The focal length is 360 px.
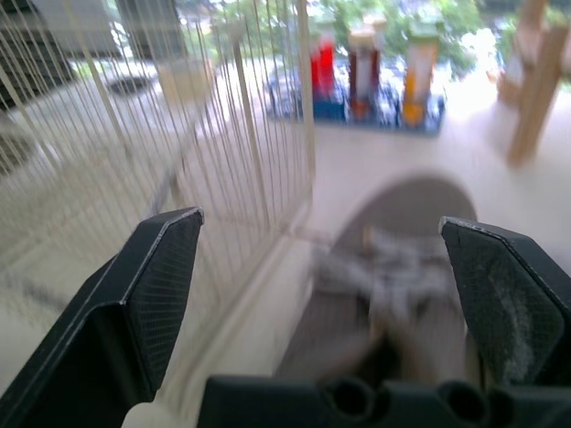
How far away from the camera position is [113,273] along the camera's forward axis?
0.215 feet

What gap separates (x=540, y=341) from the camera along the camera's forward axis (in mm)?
62

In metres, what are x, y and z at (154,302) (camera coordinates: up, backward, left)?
(-0.017, -0.069, 0.025)

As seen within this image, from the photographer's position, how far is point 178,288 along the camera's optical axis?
0.266ft

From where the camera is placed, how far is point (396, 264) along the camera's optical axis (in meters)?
0.24

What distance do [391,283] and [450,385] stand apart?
17.9 cm

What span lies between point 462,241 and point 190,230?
70 mm

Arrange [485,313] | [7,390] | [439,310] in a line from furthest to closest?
1. [439,310]
2. [485,313]
3. [7,390]

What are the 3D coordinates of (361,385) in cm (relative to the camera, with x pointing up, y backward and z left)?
(-2.8, -5.7, -1.2)

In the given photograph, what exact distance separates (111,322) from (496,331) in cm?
7.5

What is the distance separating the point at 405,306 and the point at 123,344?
0.19 meters

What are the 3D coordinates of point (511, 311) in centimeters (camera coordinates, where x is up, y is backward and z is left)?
(-1.9, -7.0, -4.4)

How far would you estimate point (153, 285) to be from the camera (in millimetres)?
68

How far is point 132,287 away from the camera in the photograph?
62 mm

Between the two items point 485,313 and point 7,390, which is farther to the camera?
point 485,313

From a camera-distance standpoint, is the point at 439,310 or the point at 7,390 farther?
the point at 439,310

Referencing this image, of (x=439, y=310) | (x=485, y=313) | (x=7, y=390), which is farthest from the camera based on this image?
(x=439, y=310)

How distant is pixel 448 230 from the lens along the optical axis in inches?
3.96

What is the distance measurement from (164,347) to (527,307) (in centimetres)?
7.0

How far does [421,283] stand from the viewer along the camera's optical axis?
227mm

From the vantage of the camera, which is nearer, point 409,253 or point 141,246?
point 141,246

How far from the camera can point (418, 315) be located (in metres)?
0.21

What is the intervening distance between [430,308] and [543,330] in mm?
161
